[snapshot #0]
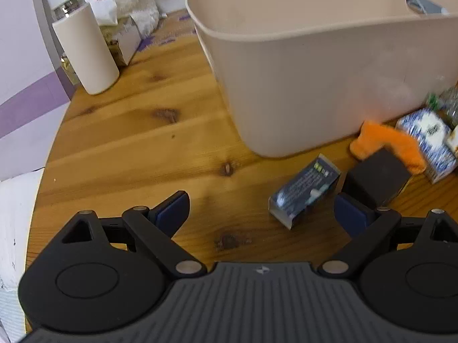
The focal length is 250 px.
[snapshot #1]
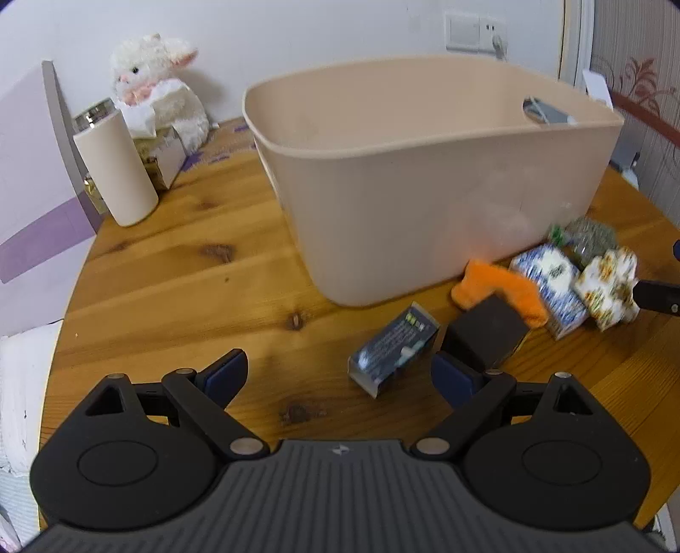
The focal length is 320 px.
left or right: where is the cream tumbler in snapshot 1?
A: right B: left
B
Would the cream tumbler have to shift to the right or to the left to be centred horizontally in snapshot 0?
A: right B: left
A
